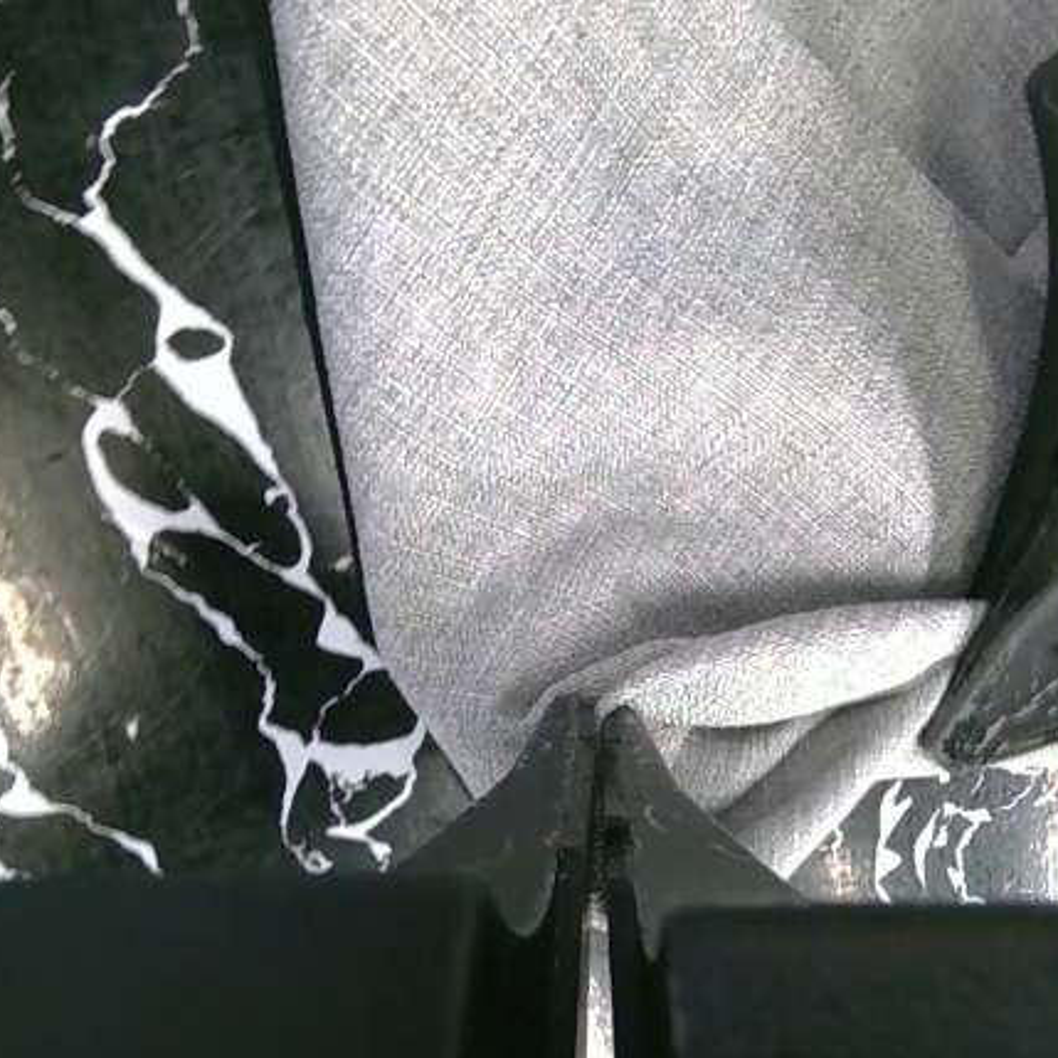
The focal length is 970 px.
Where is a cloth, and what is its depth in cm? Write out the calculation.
Position in the image: (681, 272)
Edges: (341, 435), (1014, 435)
Span in the image = 1014 − 341 = 673 px
Physical span ≈ 11.3 cm
Depth = focal length × physical span / span in the image = 970 × 11.3 / 673 = 16.3 cm
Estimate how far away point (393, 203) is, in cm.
13.5
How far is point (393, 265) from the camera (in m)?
0.137
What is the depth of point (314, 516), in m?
0.145
